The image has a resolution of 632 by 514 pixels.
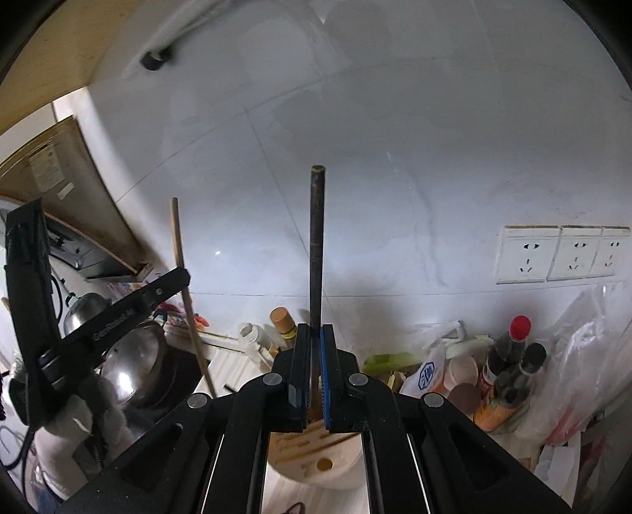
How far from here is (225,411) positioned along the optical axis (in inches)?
2.64

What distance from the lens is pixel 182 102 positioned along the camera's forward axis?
0.697 feet

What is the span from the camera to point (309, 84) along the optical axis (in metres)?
0.18

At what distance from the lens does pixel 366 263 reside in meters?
0.31

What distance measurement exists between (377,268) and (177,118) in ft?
1.09

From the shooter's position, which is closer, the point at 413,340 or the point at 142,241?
the point at 413,340

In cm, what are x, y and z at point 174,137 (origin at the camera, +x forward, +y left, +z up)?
(25.1, 19.3, 18.1)

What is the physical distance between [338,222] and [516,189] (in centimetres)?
21.2

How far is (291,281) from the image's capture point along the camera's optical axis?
0.38 metres

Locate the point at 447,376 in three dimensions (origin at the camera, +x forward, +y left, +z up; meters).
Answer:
(0.386, -0.253, -0.203)

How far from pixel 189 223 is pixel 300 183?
218 mm

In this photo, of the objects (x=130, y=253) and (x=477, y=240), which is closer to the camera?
(x=477, y=240)

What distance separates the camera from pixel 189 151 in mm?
262

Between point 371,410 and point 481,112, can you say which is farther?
point 481,112

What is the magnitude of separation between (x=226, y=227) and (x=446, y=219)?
0.972 ft

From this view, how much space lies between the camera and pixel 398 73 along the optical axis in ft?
0.49

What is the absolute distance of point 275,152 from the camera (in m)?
0.24

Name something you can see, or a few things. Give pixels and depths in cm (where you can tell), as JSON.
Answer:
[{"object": "white slotted utensil holder", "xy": [316, 459], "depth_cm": 25.2}, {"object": "dark round chopstick", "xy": [317, 245]}]
